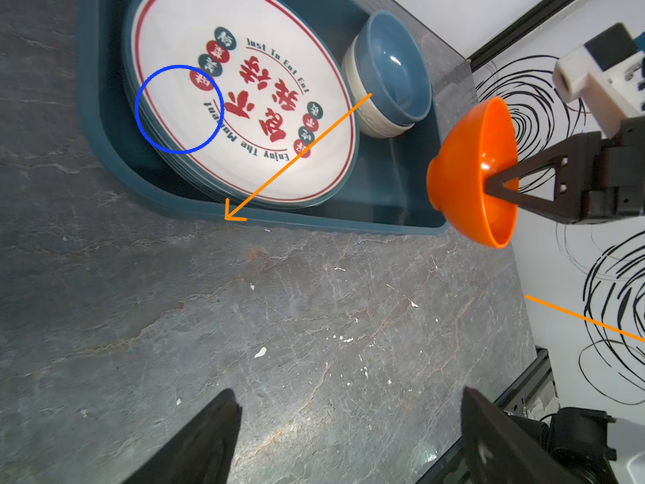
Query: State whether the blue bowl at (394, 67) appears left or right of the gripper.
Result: right
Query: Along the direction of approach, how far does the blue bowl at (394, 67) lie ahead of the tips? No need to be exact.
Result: 14 in
